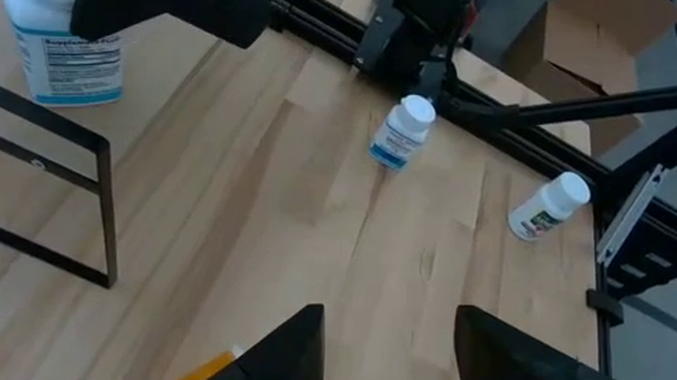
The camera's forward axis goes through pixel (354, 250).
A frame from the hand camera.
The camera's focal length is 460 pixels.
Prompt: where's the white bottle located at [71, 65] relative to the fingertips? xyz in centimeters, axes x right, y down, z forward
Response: (-16.2, -11.8, 13.6)

